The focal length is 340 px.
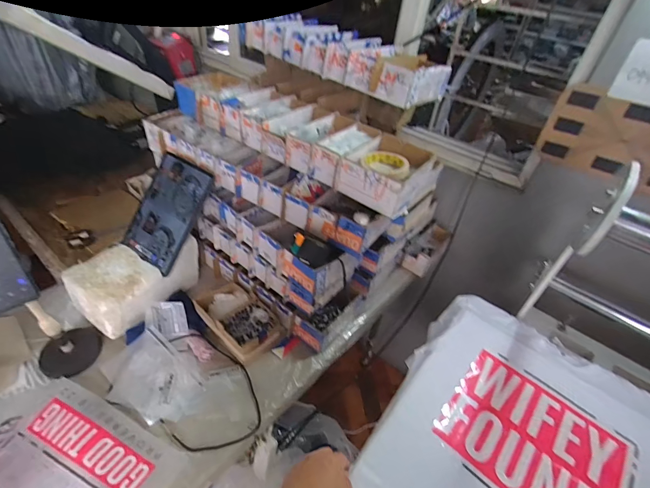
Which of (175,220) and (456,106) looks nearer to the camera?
(175,220)

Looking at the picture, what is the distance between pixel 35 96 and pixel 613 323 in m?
2.529

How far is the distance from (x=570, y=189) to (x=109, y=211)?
1.305 meters

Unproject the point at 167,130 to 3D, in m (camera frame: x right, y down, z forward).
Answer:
(-0.384, -0.277, 0.836)

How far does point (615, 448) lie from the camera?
1.792 ft

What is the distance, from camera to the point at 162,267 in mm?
770

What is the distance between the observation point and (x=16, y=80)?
173.4cm

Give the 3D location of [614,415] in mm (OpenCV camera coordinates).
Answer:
(492, 292, 583)

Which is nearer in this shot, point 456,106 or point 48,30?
point 48,30

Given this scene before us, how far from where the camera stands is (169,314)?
740mm

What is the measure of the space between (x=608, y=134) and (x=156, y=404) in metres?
1.059

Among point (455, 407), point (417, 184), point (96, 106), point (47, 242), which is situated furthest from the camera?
point (96, 106)

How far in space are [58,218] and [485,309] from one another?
4.017ft

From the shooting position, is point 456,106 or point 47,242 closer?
point 47,242

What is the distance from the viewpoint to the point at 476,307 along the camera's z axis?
75.1 cm

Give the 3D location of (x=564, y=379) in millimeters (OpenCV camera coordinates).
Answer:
(442, 249, 633)

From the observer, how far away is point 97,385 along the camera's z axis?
67.6 cm

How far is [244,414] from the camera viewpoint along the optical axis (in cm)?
65.4

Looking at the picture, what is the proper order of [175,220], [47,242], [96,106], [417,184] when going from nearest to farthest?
[417,184] → [175,220] → [47,242] → [96,106]

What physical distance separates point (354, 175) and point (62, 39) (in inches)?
38.59

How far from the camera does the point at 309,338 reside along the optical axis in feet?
2.540

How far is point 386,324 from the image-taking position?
1383 mm

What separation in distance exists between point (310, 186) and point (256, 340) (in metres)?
0.346
